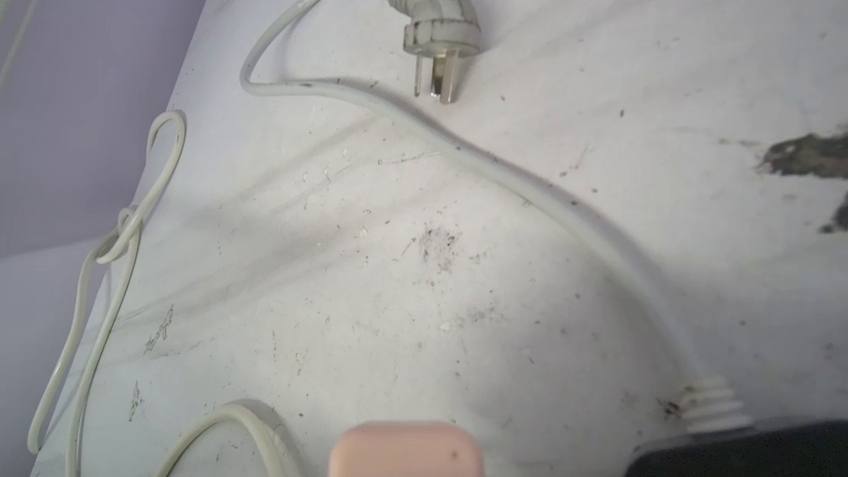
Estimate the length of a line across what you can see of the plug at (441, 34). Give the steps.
True size ≈ 3.2 cm
Endpoints: (404, 46), (478, 24)
Apparent size = √((478 − 404)² + (46 − 24)²) = 77 px
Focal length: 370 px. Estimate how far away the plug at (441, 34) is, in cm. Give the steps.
Distance from the camera = focal length × true size / apparent size = 370 × 3.2 / 77 = 15.4 cm
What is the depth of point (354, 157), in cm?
21.1
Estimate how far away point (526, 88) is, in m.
0.158
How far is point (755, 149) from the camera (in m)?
0.109
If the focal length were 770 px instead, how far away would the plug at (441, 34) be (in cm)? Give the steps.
Distance from the camera = focal length × true size / apparent size = 770 × 3.2 / 77 = 32.0 cm
